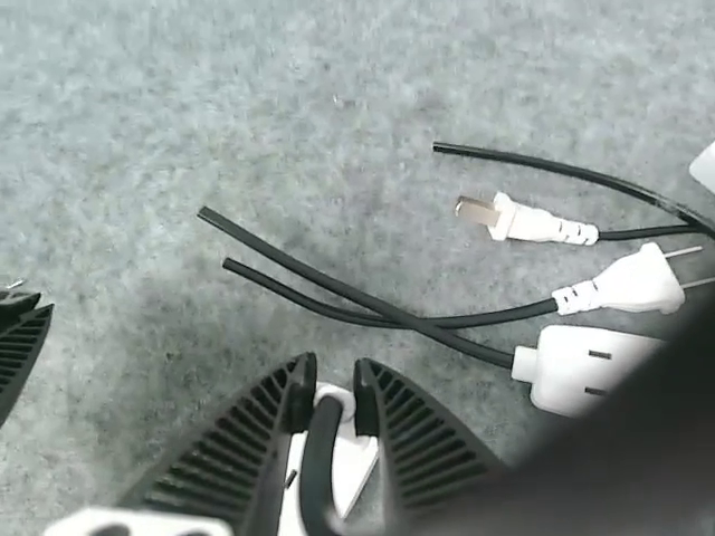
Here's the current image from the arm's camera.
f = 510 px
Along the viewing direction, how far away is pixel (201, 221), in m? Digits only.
0.23

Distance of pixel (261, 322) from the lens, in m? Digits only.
0.21

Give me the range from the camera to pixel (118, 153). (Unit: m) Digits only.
0.25

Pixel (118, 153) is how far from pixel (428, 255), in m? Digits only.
0.16

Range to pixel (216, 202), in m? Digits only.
0.23

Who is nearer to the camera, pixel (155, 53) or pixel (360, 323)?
pixel (360, 323)

